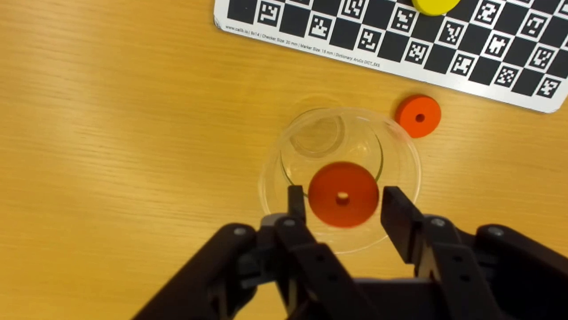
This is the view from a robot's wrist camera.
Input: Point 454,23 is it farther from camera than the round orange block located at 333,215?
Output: Yes.
